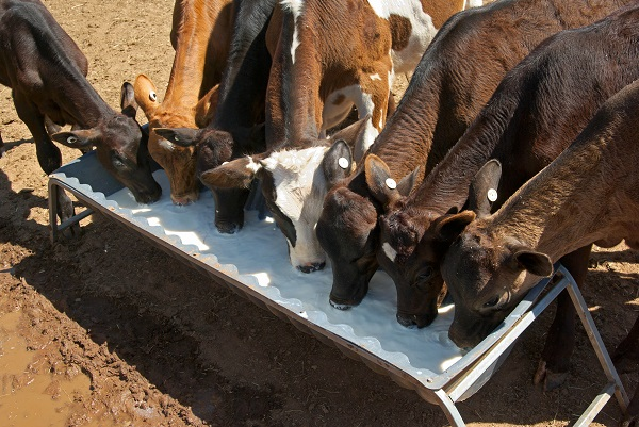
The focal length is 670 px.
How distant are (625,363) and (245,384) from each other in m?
2.68

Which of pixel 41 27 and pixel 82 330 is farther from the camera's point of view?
pixel 41 27

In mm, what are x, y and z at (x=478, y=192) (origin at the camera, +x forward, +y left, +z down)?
(4008, -947, -127)

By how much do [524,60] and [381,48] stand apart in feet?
5.49

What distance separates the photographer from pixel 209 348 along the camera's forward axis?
5328 millimetres

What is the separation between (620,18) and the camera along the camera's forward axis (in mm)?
4652

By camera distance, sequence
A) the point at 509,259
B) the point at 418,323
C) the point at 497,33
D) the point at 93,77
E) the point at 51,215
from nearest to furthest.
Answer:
the point at 509,259, the point at 418,323, the point at 497,33, the point at 51,215, the point at 93,77

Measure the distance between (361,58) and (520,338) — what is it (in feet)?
8.87

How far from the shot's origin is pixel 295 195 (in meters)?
4.82

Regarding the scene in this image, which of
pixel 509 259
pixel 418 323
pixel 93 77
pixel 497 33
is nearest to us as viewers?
pixel 509 259

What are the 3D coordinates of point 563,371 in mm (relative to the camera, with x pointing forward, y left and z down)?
(4574, -1659, 1070)

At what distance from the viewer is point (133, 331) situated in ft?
18.4

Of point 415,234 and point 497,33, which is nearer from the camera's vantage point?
point 415,234

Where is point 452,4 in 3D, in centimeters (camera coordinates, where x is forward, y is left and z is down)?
(687, -135, -213)

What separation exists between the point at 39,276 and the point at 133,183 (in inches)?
51.3

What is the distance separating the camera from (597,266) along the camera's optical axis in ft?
18.4

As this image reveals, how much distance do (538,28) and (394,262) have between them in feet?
8.01

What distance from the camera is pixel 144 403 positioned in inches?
192

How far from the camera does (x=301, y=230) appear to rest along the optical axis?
489cm

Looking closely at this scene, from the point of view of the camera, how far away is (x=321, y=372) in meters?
4.93

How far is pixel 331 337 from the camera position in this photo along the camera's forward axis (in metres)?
3.96

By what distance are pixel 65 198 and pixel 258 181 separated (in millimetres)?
2394

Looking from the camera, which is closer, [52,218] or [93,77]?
[52,218]
